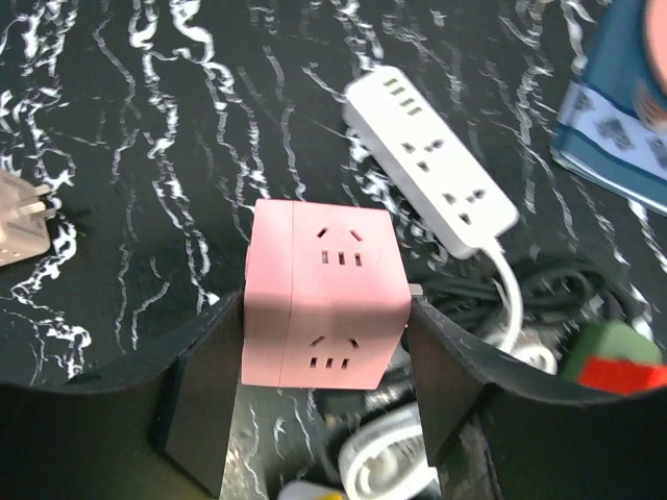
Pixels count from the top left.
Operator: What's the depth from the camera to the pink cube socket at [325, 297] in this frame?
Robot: It's roughly 14.1 centimetres from the lens.
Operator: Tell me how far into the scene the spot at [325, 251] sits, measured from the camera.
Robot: I'd say 15.5 centimetres.
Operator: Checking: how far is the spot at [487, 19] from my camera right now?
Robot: Approximately 37.5 centimetres.
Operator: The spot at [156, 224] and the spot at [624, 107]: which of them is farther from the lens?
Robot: The spot at [624, 107] is the farther one.
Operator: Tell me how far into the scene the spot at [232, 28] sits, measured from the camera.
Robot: 35.1 centimetres from the camera.
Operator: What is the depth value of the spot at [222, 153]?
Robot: Roughly 33.1 centimetres from the viewpoint.
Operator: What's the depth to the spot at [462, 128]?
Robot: It's roughly 35.3 centimetres from the lens.
